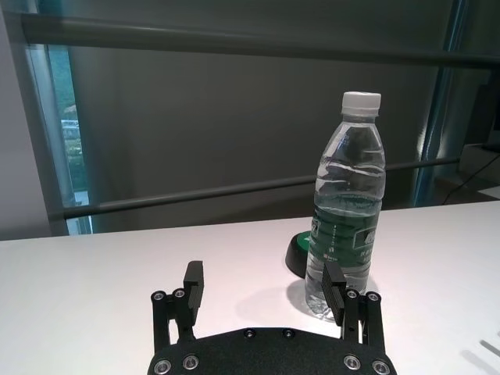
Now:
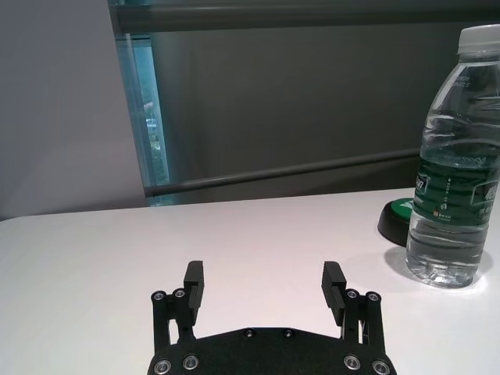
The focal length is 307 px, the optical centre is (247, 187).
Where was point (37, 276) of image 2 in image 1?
out of view
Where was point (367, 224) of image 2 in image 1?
[275, 256]
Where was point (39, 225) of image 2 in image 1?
out of view
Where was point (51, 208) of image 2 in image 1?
out of view
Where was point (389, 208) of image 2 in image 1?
[295, 242]
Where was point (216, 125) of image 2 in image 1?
[142, 142]
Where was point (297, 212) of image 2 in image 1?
[211, 242]
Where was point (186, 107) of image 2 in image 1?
[109, 121]
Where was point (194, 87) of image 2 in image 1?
[119, 101]
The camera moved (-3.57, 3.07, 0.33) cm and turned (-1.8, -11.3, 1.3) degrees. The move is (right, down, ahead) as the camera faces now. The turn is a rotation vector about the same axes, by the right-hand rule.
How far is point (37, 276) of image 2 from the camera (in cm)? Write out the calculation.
Same point in image 1: out of view, so can't triangulate
Depth ≈ 34.6 cm
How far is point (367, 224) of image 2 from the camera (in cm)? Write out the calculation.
Same point in image 1: (275, 256)
Lens distortion: small
With the camera's turn undone = (275, 256) rotated by (1.8, 11.3, -1.3) degrees = (339, 247)
Parallax in x = 339 - 367 = -28 px
Pixels from centre = 339 - 247 = 92 px
Depth = (focal length * move right - pixels from centre * move ahead) / parallax = (307 * (-3.57) - 92 * 0.33) / (-28) = (-1095.99 - 30.36) / (-28) = -1126.35 / (-28) = 40.2 cm
